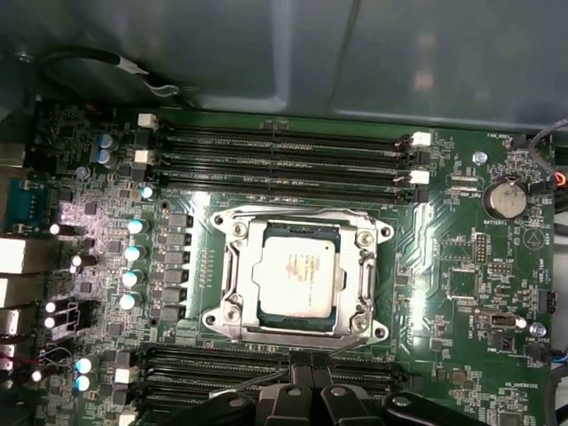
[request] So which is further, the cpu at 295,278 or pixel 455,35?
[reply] I'd go with the cpu at 295,278.
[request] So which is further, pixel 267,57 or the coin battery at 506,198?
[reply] I'd go with the coin battery at 506,198.
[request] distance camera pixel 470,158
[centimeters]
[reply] That's 20.1 centimeters.
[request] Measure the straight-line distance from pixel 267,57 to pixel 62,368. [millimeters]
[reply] ~198 millimeters
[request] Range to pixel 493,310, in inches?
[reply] Roughly 7.6 inches from the viewpoint.
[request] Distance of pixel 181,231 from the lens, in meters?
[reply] 0.198 meters, roughly.
